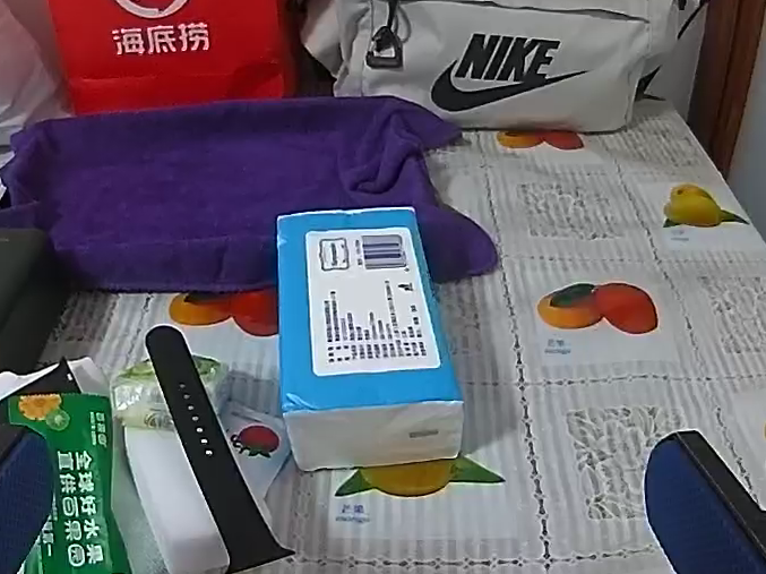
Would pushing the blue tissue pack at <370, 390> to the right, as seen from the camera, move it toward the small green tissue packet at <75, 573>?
no
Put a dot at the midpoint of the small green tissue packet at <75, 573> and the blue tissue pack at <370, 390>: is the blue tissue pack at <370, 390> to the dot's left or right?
right
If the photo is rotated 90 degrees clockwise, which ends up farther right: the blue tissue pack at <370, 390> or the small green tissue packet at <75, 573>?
the blue tissue pack
